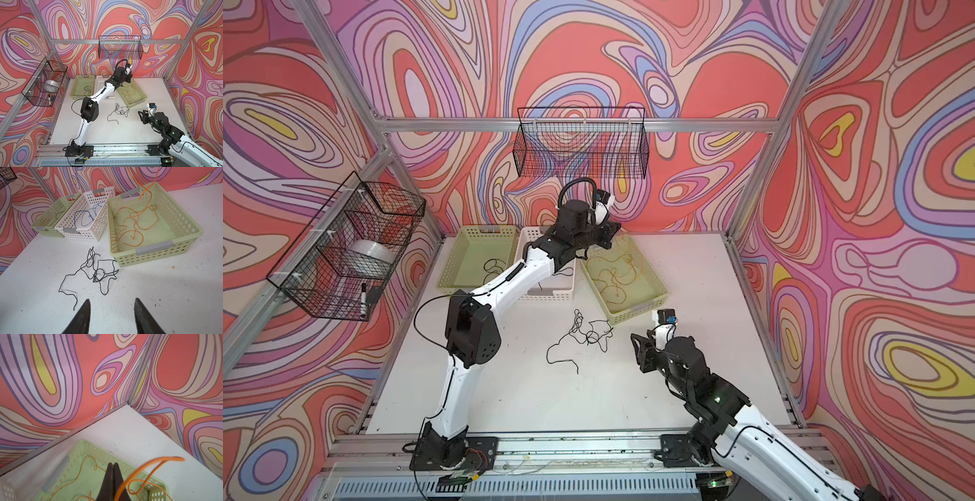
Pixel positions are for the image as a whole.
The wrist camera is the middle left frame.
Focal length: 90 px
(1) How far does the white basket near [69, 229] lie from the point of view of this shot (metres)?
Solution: About 0.376 metres.
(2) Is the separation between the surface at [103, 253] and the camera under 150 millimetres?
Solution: No.
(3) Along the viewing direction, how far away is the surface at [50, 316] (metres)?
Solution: About 0.286 metres.
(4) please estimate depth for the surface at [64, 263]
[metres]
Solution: About 0.397 metres.
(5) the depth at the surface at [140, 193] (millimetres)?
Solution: About 396 millimetres.
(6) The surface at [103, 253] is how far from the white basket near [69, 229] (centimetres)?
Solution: About 16.4 centimetres.
